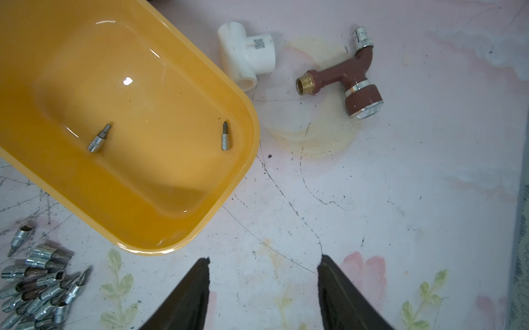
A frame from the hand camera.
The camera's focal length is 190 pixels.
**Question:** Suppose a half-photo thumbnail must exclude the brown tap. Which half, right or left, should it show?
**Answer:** left

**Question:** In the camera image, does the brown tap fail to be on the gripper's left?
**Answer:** yes

